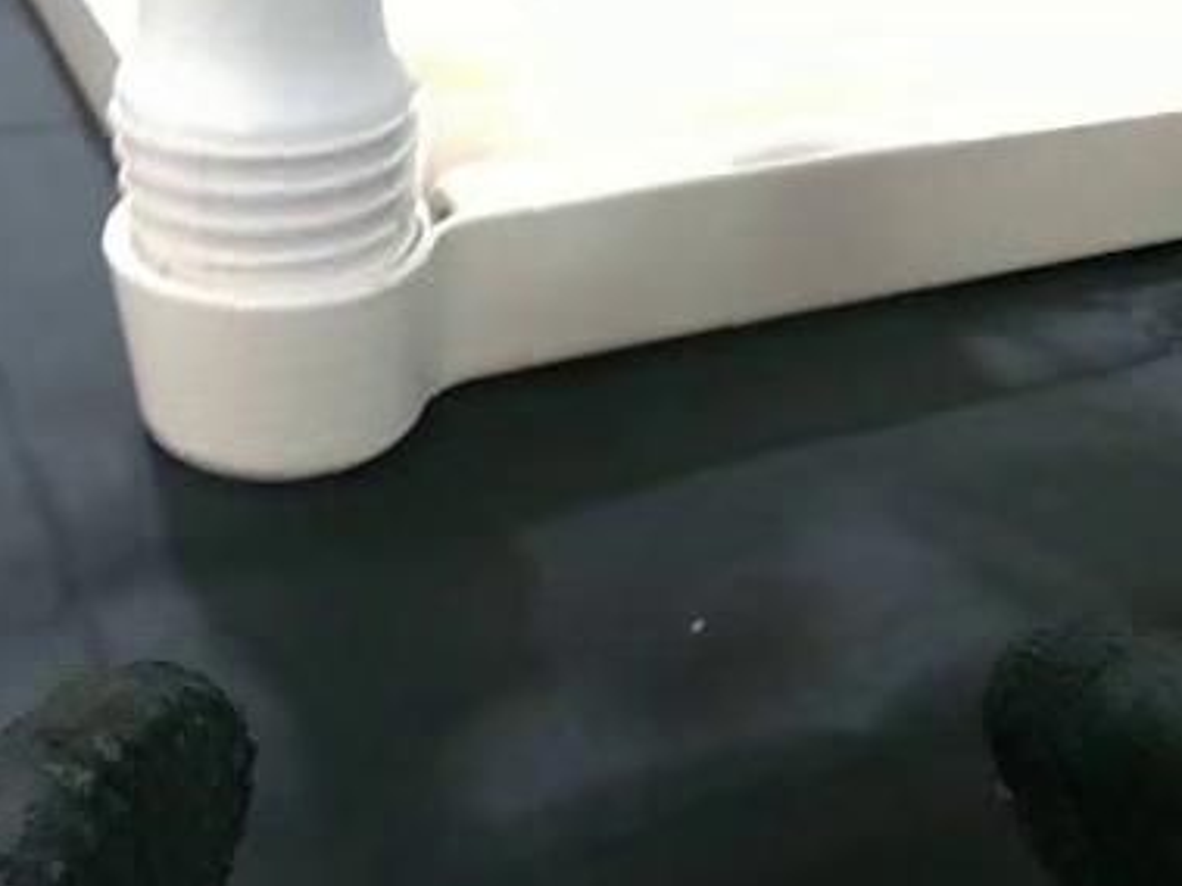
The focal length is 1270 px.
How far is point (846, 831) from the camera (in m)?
0.187
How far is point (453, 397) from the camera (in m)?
0.241
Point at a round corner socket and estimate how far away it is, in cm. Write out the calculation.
Location: (266, 391)
Endpoints: (124, 340), (439, 353)
Size in pixels = √((439 - 124)² + (353 - 340)²) = 315 px
Real size ≈ 5.4 cm
Distance from the camera = focal length · real size / size in pixels = 1270 · 5.4 / 315 = 21.8 cm
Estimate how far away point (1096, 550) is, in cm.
22.3
